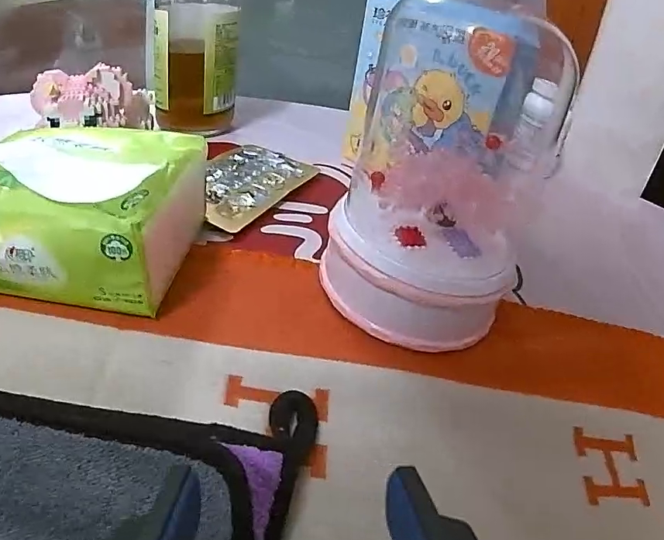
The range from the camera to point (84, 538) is 12.7 cm.
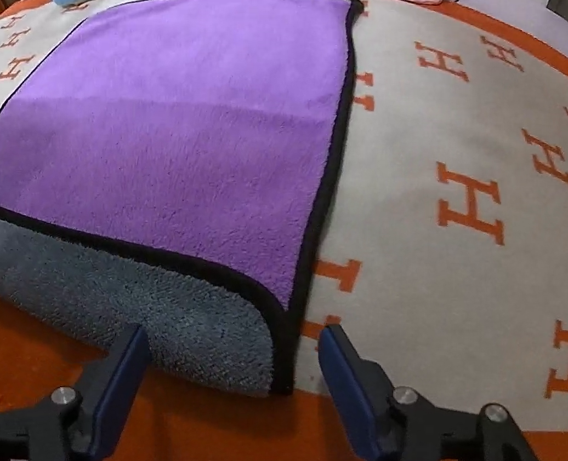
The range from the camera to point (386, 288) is 15.2 cm.
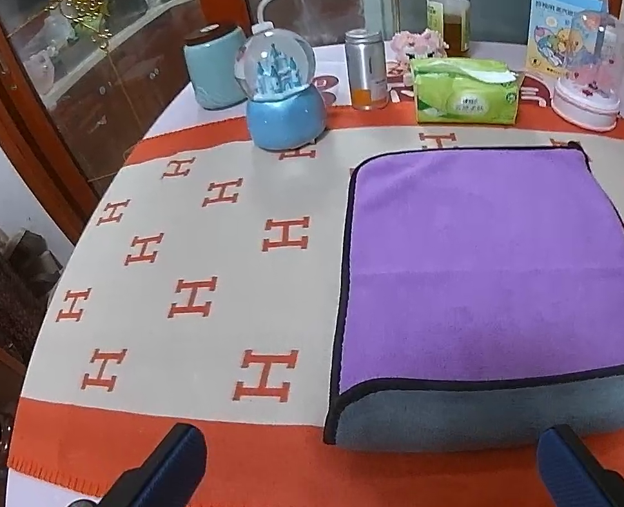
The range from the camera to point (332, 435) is 24.7 cm.
